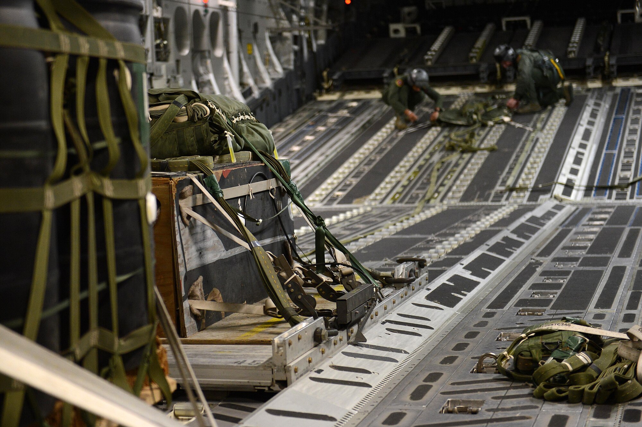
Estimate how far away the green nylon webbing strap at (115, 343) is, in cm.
167.4
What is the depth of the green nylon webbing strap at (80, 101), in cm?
158.1
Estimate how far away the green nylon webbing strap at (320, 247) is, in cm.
400.4
